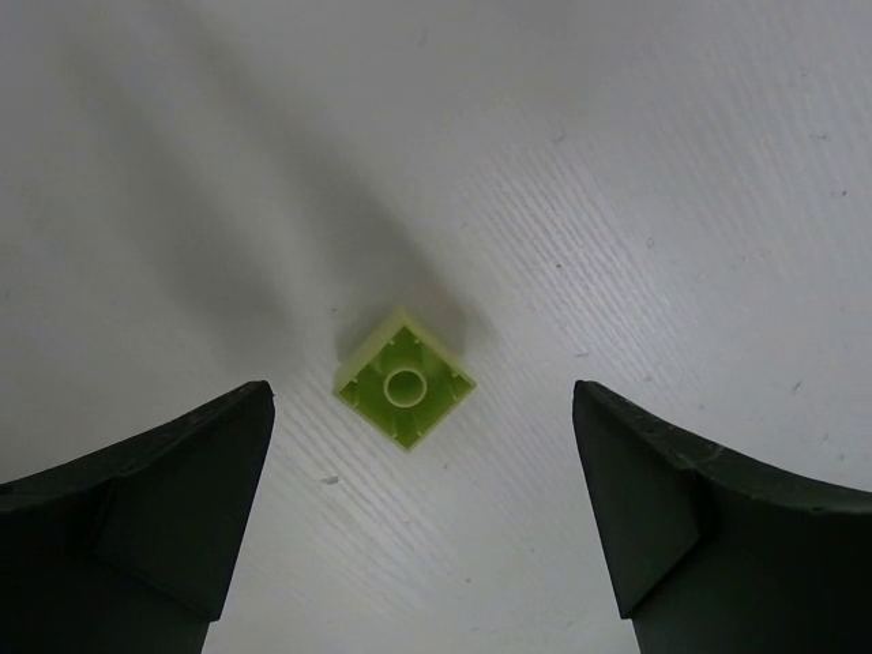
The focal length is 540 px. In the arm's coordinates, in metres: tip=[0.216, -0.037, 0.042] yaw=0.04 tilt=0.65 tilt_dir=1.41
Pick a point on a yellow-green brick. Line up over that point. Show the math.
Yellow-green brick: pixel (405, 380)
Where the gripper would land: (413, 376)
Offset right in the image ~ -0.002 m
Offset up in the image ~ -0.002 m
Image right, in the arm's axes = (cos(yaw), sin(yaw)) = (cos(0.04), sin(0.04)) = (0.999, 0.040)
Image up, in the arm's axes = (-sin(yaw), cos(yaw)) = (-0.040, 0.999)
Move = offset right * image right + offset up * image up = -0.002 * (0.999, 0.040) + (-0.002) * (-0.040, 0.999) = (-0.002, -0.002) m
Goal = tip + move = (0.216, -0.037) + (-0.002, -0.002) = (0.214, -0.039) m
Length of the move = sqrt((-0.002)**2 + (-0.002)**2) = 0.003 m
Lined up before the move (within 0.02 m)? 0.003 < 0.02, so yes
